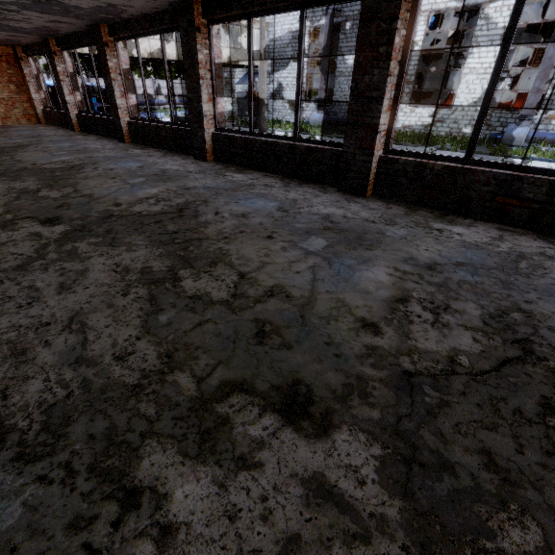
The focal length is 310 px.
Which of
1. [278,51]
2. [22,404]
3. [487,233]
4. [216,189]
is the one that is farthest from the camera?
[278,51]

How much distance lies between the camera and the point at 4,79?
14246 millimetres

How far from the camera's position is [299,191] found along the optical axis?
5.85 meters

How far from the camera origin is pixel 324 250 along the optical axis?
12.3ft

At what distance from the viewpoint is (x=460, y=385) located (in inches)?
81.8

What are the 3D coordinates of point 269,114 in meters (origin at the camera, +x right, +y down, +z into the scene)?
(-0.78, -15.56, 29.74)

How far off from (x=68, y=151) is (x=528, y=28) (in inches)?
1567

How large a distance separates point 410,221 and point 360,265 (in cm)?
173

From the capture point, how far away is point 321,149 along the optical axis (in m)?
6.01

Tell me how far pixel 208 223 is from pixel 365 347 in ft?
9.66

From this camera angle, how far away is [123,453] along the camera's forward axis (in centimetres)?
160

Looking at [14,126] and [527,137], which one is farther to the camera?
[527,137]

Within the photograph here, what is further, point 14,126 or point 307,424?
point 14,126

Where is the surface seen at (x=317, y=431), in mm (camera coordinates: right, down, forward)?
(228, 879, 1754)

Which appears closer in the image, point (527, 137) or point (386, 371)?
point (386, 371)

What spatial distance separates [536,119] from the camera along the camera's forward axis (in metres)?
18.2

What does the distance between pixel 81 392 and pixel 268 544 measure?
1.42 metres

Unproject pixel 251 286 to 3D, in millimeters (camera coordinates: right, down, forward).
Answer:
(-260, 88, 3028)

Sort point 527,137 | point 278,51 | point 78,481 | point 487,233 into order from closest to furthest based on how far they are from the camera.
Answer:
1. point 78,481
2. point 487,233
3. point 527,137
4. point 278,51

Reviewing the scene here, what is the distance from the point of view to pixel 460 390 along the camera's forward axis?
6.70ft

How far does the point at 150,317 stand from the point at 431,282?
272cm

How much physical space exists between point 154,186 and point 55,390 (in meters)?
4.91

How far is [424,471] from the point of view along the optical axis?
1.59 metres
